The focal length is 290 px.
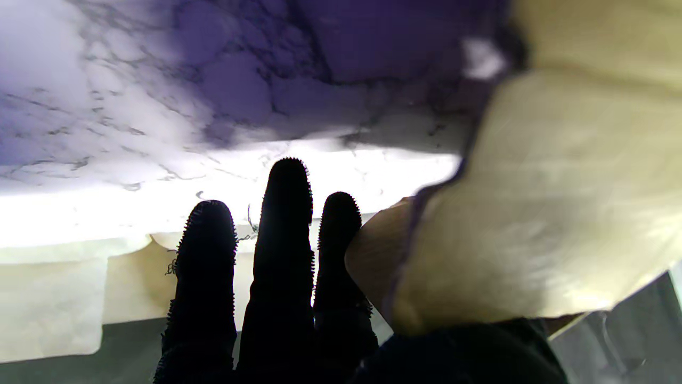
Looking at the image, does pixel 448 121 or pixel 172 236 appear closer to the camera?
pixel 448 121

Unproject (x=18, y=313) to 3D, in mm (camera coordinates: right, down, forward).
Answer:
(-462, 172, 416)

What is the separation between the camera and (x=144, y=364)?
452 millimetres

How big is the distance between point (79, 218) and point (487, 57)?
0.281m

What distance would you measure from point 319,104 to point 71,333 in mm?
557

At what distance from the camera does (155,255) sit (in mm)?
524

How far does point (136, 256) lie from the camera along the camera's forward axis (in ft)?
1.679

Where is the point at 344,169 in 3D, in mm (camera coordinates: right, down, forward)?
(7, -18, 198)

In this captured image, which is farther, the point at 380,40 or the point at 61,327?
the point at 61,327

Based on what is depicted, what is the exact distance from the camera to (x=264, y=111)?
11.7 cm

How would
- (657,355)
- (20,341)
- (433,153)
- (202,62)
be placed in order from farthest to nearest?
1. (657,355)
2. (20,341)
3. (433,153)
4. (202,62)

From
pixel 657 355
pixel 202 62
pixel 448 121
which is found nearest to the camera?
pixel 202 62

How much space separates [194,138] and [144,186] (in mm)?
73

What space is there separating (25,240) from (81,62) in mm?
285

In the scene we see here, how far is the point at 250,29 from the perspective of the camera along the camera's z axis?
0.077 meters

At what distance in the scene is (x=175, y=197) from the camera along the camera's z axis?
202mm

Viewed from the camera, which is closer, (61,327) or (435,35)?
(435,35)

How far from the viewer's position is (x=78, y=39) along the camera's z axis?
0.237ft

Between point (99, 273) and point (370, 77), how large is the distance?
1.888ft

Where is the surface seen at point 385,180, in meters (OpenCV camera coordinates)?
(0.042, -0.013, 0.240)

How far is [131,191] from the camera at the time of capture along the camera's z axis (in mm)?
181

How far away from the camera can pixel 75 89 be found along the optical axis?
8.9cm
